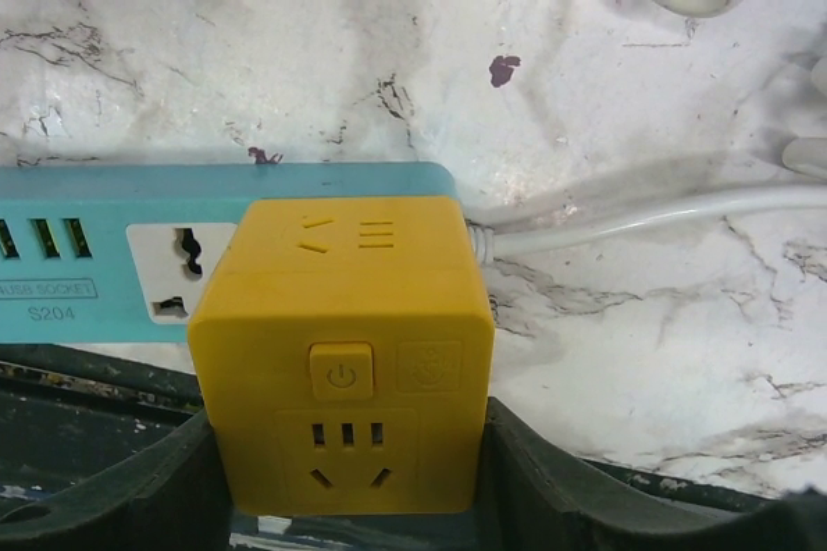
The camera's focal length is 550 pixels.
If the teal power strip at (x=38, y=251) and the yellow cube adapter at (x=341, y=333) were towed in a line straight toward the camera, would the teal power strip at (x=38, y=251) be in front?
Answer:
No.
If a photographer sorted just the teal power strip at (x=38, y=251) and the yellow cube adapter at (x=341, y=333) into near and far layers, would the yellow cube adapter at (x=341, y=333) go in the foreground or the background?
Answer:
The foreground.
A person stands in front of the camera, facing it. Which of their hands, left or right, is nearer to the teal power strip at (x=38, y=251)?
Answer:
Right.
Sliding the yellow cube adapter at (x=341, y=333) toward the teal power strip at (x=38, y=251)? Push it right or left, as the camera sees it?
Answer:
Left.
